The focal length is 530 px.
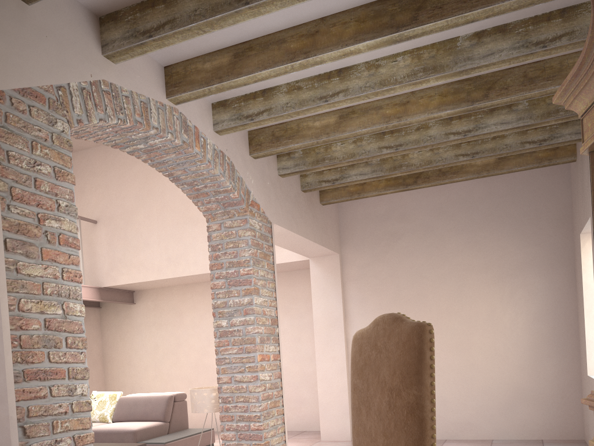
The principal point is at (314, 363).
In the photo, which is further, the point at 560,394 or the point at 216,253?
the point at 560,394

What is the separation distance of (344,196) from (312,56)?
277 cm

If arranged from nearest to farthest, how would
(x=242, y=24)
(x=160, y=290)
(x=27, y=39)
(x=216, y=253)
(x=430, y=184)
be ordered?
(x=27, y=39), (x=242, y=24), (x=216, y=253), (x=430, y=184), (x=160, y=290)

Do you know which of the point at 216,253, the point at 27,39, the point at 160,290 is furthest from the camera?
the point at 160,290

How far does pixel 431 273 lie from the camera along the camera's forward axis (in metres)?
5.96

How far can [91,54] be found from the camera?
2.67 metres

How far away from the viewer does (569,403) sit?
18.1ft

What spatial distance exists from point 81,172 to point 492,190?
5802 mm

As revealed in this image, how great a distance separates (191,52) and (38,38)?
38.1 inches

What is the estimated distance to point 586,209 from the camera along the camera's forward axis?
4.40m

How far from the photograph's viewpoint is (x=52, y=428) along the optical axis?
7.69ft

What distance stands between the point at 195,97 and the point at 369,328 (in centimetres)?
203

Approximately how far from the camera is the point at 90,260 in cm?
775

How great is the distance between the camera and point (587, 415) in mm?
5120

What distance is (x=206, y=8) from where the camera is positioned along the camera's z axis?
2.50m

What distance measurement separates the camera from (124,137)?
10.5ft

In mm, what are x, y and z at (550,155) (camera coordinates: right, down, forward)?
(2190, -1936, 4892)

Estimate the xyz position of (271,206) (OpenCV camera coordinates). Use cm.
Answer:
(-37, -137, 458)

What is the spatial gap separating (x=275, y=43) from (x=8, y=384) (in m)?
2.30

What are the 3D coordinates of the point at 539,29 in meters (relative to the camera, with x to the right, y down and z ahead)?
(1.26, -1.87, 2.95)

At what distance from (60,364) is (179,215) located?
5.21 m

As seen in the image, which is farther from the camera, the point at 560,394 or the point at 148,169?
the point at 148,169

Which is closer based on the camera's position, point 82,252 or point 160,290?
point 82,252
